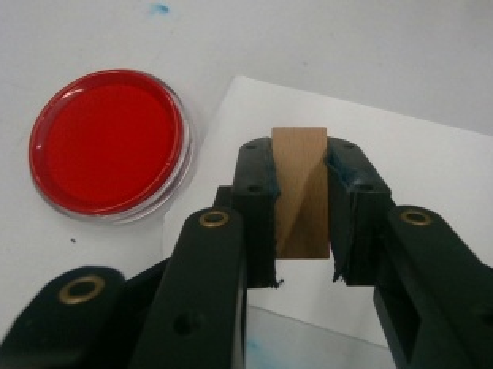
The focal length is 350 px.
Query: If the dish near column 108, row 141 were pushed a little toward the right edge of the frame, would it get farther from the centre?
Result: no
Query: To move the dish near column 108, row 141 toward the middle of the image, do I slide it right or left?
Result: right
